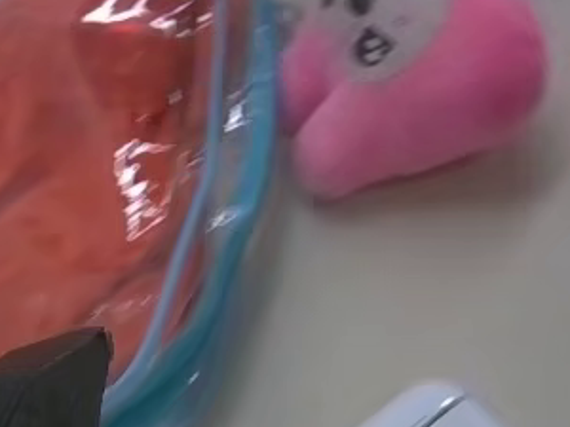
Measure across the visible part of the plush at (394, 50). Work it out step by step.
Real size ≈ 9.1 cm
Opposite edges: (282, 85), (533, 9)
Size in the image = √((533 - 282)² + (85 - 9)²) = 262 px
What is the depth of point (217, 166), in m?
0.26
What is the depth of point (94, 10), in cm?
30.3
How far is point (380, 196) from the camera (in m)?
0.26
